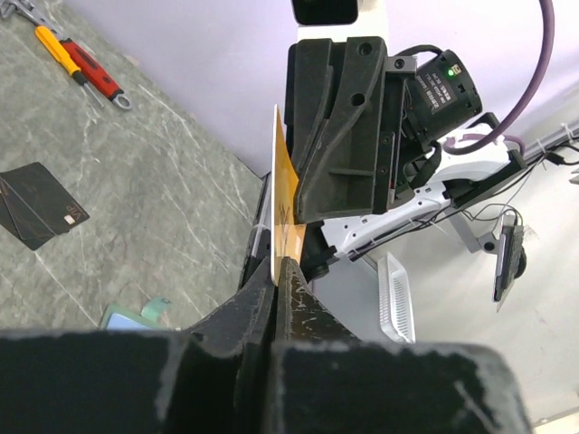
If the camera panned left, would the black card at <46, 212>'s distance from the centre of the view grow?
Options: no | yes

no

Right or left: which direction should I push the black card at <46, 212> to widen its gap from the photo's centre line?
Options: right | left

left

